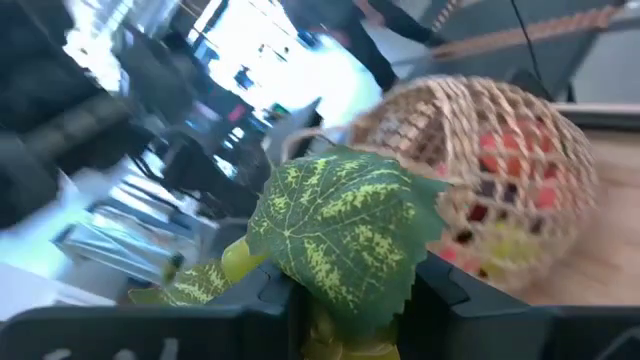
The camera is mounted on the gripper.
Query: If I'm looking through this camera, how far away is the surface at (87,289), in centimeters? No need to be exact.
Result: around 441 cm
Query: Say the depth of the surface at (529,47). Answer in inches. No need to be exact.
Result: around 69 in
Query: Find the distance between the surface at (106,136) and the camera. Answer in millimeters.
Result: around 218 mm
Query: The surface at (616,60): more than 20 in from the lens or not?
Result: yes
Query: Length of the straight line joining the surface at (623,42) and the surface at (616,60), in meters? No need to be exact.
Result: around 0.10 m
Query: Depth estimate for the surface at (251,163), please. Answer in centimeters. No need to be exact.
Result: around 112 cm
